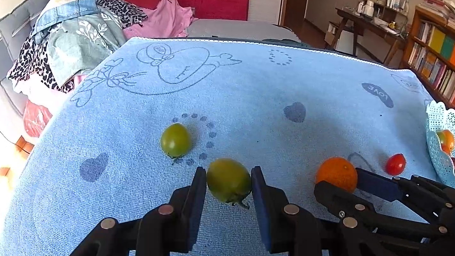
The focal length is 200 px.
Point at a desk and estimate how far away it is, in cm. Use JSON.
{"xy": [367, 23], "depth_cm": 142.0}
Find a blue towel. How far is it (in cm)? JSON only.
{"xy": [231, 90], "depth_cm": 25.5}
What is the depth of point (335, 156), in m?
0.19
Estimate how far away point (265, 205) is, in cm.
8.3
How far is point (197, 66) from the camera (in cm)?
29.4
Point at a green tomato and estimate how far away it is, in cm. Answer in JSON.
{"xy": [229, 179], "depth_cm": 11.5}
